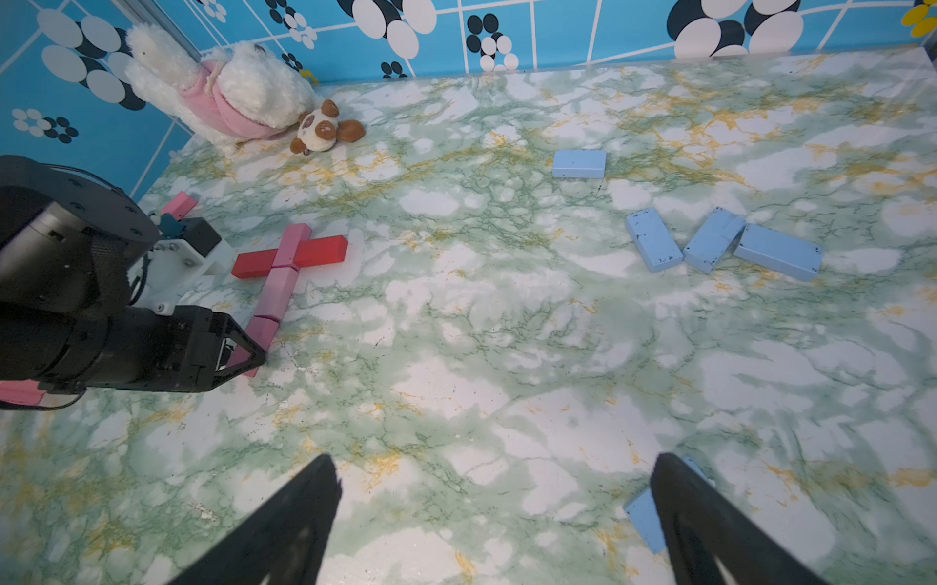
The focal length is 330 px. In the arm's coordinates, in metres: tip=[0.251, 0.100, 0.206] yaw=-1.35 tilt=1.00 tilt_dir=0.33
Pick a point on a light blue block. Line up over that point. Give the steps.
Light blue block: pixel (782, 252)
Going straight down, the gripper lands at: (529, 484)
Gap right in the image ≈ 0.236 m
Gap up in the image ≈ 0.169 m
Image right, in the arm's axes = (cos(yaw), sin(yaw)) = (cos(-1.35), sin(-1.35)) = (0.219, -0.976)
Image up, in the arm's axes = (-sin(yaw), cos(yaw)) = (0.976, 0.219)
Move = gap right · image right + gap up · image up = 0.236 · (0.219, -0.976) + 0.169 · (0.976, 0.219) = (0.217, -0.193) m
Goal = tip + move = (0.251, 0.100) + (0.217, -0.193) = (0.468, -0.093) m
Length of the move = √(0.217² + (-0.193)²) = 0.290 m
Lined up to begin with (within 0.02 m)? 0.290 ≥ 0.02, so no
